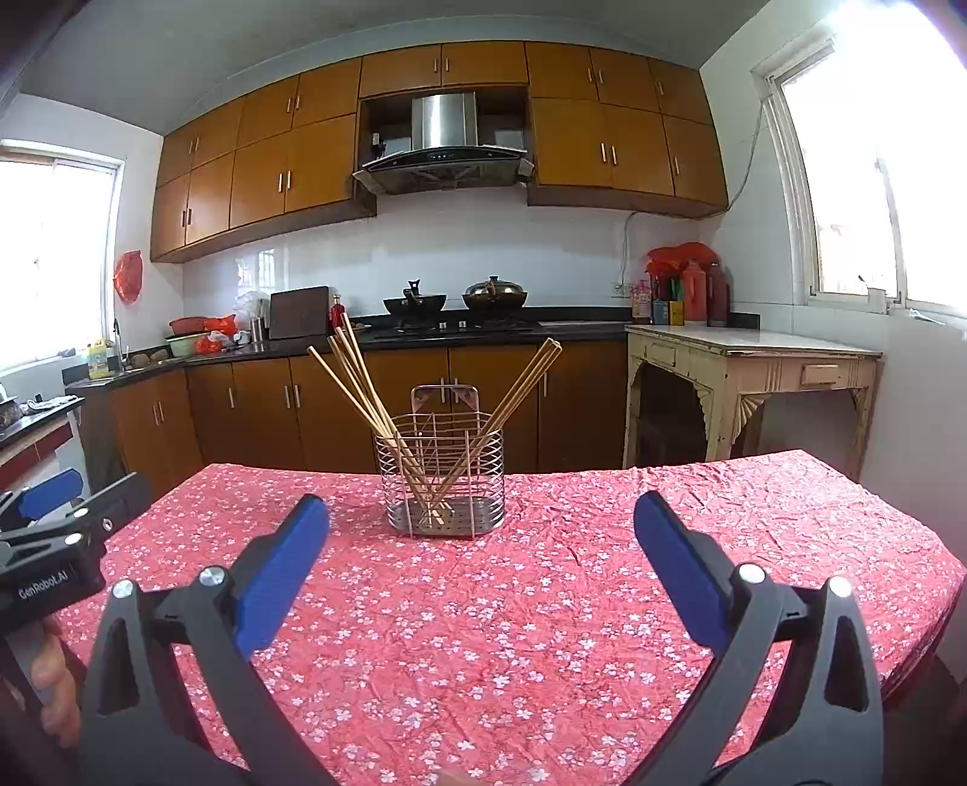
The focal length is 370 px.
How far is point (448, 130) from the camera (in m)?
1.528
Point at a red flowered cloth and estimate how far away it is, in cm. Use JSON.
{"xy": [525, 653], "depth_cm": 24.4}
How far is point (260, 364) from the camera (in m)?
1.553
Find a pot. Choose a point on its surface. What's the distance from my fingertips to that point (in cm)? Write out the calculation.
Where the fingertips would meet: pixel (485, 496), depth ≈ 12.9 cm
Pot: pixel (488, 295), depth ≈ 167.0 cm
Ahead = object depth - fingertip depth = 167.0 - 12.9 = 154.1 cm
Right of the fingertips ≈ 2.7 cm
Down from the fingertips ≈ -48.7 cm
Distance = √(ahead² + right² + down²) = √(154.1² + 2.7² + (-48.7)²) = 161.6 cm
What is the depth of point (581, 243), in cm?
194.9
